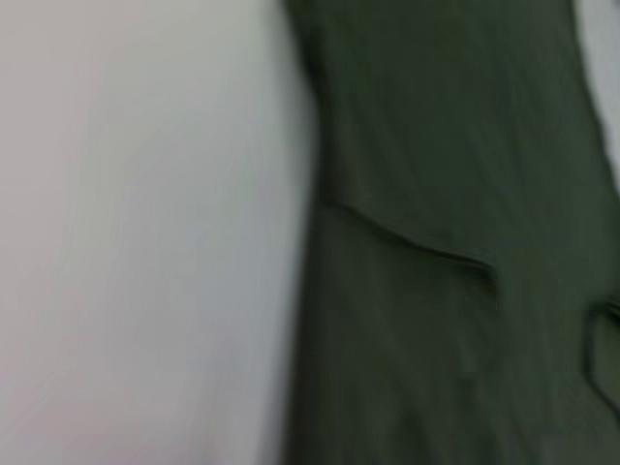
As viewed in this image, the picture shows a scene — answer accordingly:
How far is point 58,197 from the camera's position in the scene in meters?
0.182

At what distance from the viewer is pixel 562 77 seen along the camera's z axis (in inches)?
24.83

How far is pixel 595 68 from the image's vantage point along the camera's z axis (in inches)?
27.77

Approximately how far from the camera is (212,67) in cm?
24.9

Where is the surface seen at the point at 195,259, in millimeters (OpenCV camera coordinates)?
(-39, 8, 214)

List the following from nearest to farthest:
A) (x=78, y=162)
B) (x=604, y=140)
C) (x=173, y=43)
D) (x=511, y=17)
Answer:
(x=78, y=162)
(x=173, y=43)
(x=511, y=17)
(x=604, y=140)

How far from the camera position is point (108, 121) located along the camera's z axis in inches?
7.98

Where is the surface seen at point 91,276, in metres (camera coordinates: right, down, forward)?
(-0.065, 0.012, 0.182)

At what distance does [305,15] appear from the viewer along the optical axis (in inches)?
12.30

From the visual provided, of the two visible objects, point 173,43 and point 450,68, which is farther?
point 450,68

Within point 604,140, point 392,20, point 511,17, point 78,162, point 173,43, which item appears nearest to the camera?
point 78,162

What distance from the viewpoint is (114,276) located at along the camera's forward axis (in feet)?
0.618

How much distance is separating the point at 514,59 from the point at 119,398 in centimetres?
48.1

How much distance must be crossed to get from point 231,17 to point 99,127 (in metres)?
0.098

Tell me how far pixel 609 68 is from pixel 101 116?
749mm

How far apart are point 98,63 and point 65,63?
0.013m

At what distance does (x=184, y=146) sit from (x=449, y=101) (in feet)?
0.804

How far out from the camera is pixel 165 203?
21.1 cm

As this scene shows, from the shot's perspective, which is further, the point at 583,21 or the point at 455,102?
the point at 583,21

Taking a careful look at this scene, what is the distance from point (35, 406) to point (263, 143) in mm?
142

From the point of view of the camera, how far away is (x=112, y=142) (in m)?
0.202

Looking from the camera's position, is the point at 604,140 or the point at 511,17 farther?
the point at 604,140

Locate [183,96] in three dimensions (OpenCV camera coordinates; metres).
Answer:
(-0.047, -0.055, 0.232)
